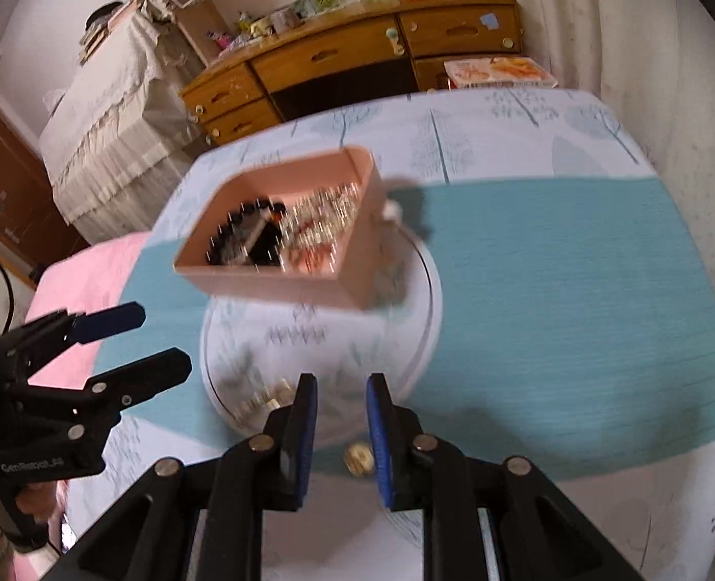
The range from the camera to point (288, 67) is 80.3 cm.
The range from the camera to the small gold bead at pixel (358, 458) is 16.2 cm.
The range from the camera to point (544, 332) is 16.8 cm.
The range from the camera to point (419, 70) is 75.9 cm.
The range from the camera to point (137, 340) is 29.1 cm.
